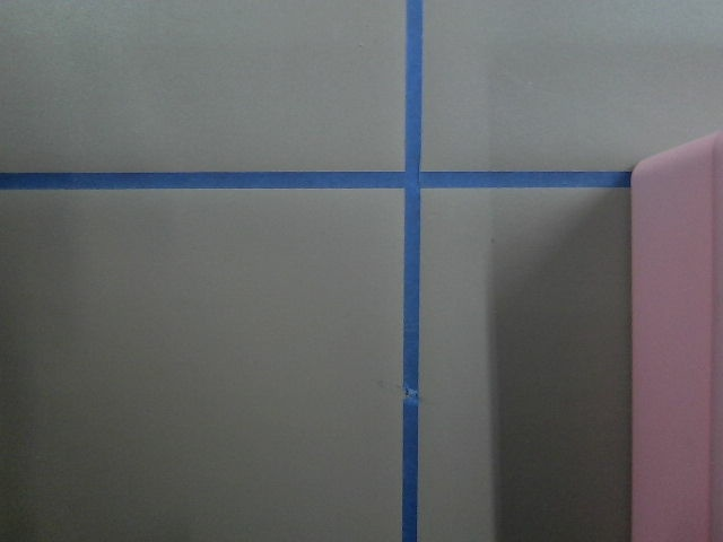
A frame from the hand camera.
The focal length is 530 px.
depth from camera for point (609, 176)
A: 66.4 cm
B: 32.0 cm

B

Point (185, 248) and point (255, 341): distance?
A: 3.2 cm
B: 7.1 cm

B

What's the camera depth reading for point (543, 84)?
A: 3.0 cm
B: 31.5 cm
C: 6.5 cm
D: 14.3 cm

B

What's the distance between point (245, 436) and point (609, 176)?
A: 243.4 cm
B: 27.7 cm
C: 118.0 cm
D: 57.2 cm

B

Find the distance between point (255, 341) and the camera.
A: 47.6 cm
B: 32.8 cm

B

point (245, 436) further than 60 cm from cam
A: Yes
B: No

B

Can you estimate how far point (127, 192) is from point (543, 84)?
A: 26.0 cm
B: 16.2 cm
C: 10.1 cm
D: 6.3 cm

A

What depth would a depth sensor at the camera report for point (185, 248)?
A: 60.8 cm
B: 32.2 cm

B

